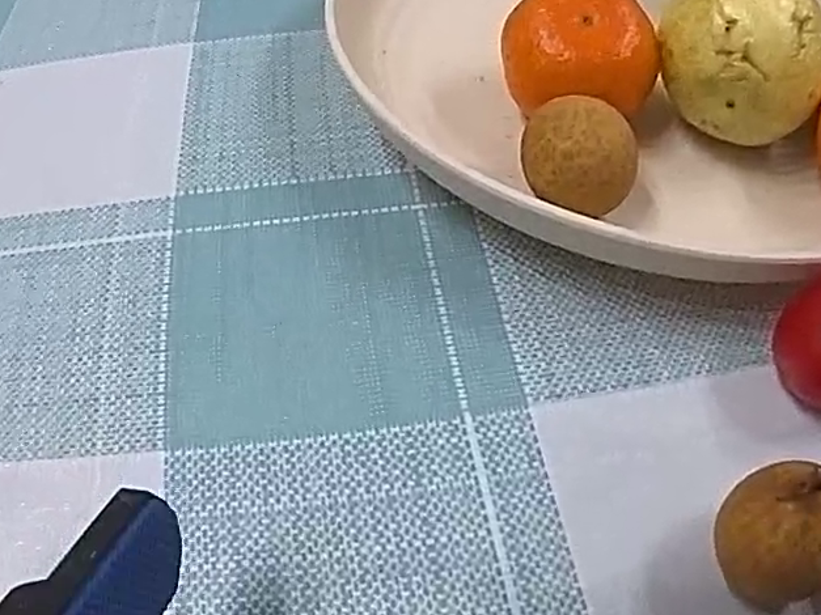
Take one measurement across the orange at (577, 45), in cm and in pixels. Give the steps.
Real size ~ 4.0 cm
Opposite edges: (500, 45), (659, 47)
Apparent size = sqrt((659 - 500)**2 + (47 - 45)**2) = 159 px
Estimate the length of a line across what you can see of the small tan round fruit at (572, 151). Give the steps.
Real size ~ 2.7 cm
Opposite edges: (521, 139), (636, 168)
Apparent size = sqrt((636 - 521)**2 + (168 - 139)**2) = 119 px
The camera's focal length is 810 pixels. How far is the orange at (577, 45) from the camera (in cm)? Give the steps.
Distance = focal length * real size / apparent size = 810 * 4.0 / 159 = 20.4 cm
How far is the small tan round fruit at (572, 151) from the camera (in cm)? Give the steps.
Distance = focal length * real size / apparent size = 810 * 2.7 / 119 = 18.4 cm
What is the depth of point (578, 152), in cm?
17.6
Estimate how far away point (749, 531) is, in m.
0.13
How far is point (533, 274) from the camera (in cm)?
18.6
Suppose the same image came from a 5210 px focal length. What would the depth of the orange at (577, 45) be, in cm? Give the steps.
Distance = focal length * real size / apparent size = 5210 * 4.0 / 159 = 131.1 cm
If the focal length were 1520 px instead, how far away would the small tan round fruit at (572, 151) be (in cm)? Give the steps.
Distance = focal length * real size / apparent size = 1520 * 2.7 / 119 = 34.5 cm
